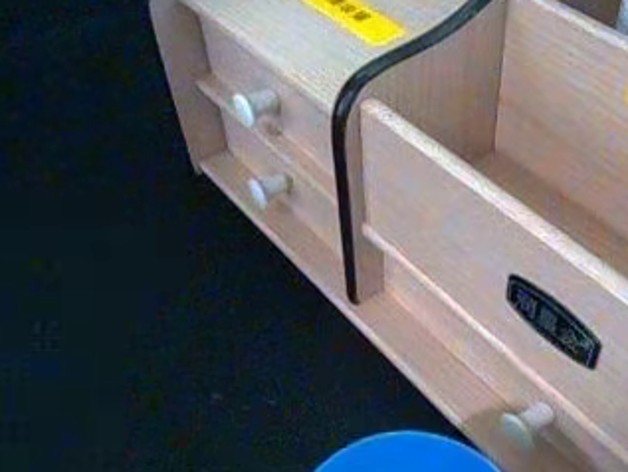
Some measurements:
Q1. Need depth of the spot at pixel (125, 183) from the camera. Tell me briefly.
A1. Approximately 35 centimeters.

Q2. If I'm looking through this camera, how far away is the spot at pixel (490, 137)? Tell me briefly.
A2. It's about 27 centimeters away.

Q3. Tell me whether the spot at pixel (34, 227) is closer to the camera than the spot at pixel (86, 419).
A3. No

